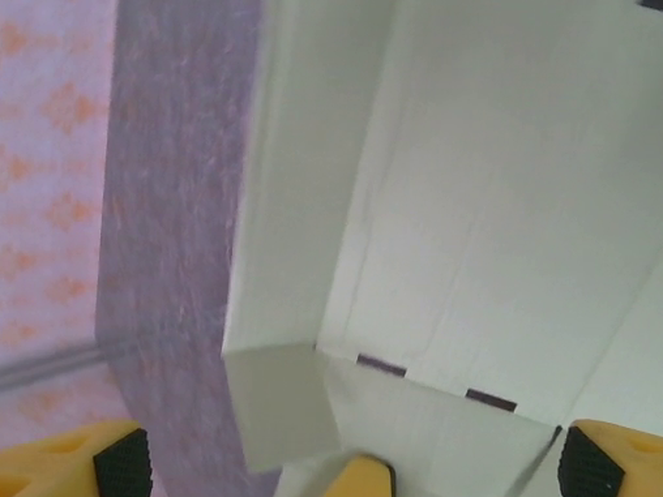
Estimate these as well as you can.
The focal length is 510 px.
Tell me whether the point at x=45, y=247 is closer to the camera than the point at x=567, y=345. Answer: no
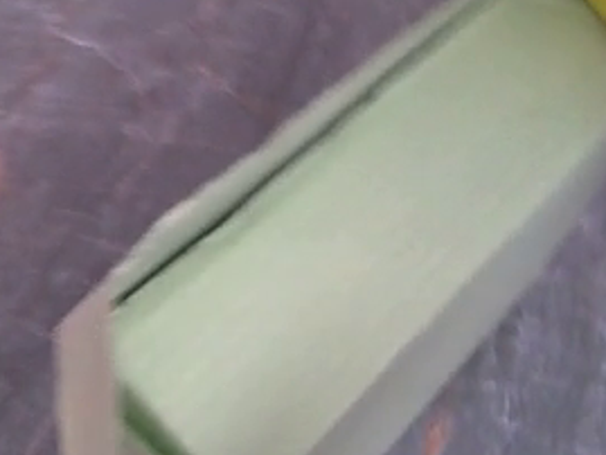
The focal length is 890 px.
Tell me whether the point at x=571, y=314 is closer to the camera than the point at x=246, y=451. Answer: no
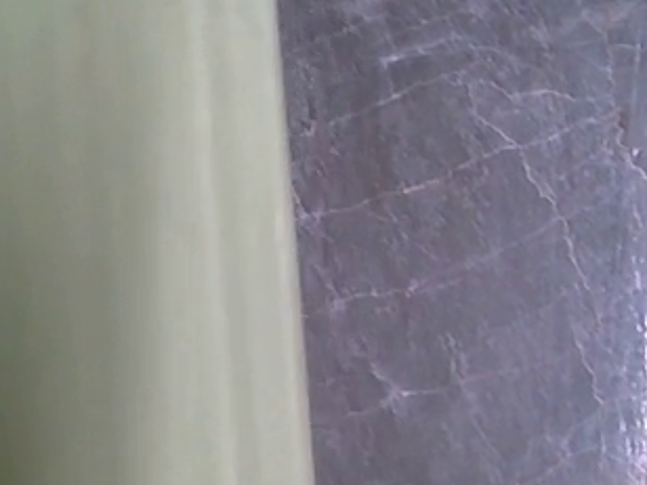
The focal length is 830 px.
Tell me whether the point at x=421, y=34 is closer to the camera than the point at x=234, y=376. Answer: no
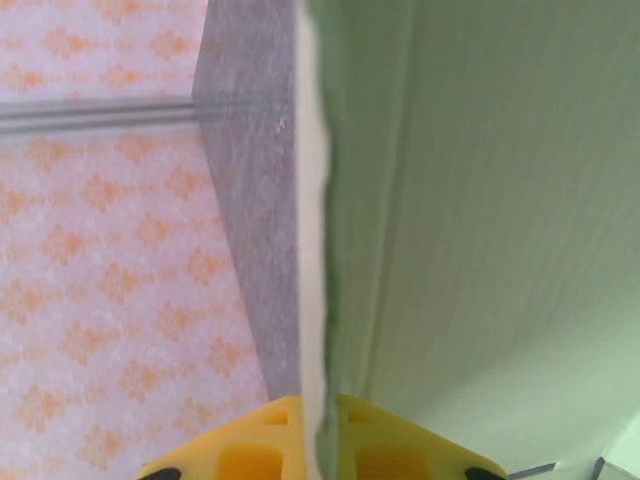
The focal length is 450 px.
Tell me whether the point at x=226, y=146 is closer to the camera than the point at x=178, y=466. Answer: no
